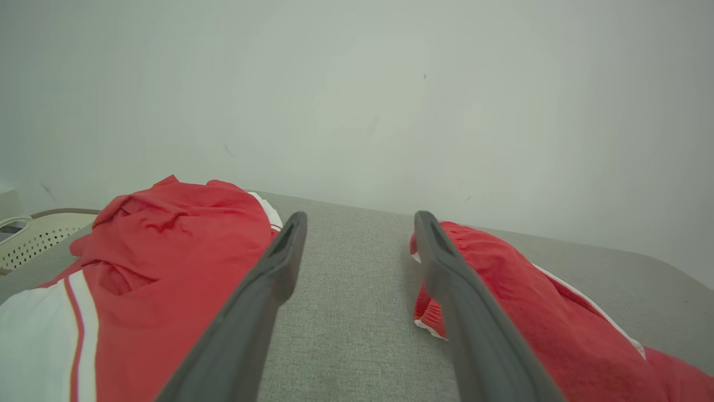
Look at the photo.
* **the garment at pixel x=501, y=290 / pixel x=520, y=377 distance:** 204 millimetres
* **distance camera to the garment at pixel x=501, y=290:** 226 millimetres
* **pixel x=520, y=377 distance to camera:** 51 millimetres
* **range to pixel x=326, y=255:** 315 millimetres
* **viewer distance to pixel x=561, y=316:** 214 millimetres
